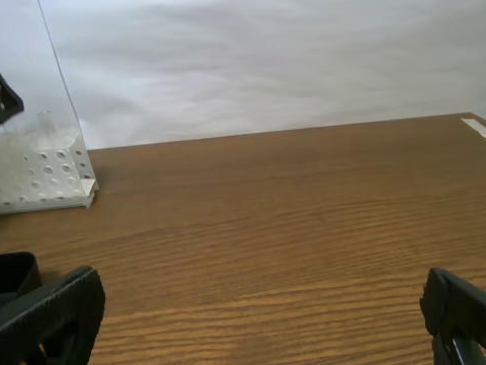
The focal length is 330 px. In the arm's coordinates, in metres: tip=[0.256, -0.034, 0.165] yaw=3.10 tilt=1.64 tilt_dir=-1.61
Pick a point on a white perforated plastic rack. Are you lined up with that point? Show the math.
White perforated plastic rack: pixel (14, 170)
Going straight down, the gripper lands: below the picture
Error right in the picture ≈ -0.337 m
Error up in the picture ≈ 0.271 m
Picture right, in the arm's axes = (cos(yaw), sin(yaw)) = (cos(3.10), sin(3.10)) = (-0.999, 0.042)
Picture up, in the arm's axes = (-sin(yaw), cos(yaw)) = (-0.042, -0.999)
Move = error right × picture right + error up × picture up = -0.337 × (-0.999, 0.042) + 0.271 × (-0.042, -0.999) = (0.325, -0.285) m
Target = tip + move = (0.256, -0.034) + (0.325, -0.285) = (0.581, -0.319) m
Length of the move = √(0.325² + (-0.285)²) = 0.432 m
Lined up (within 0.02 m)? 0.432 ≥ 0.02, so no
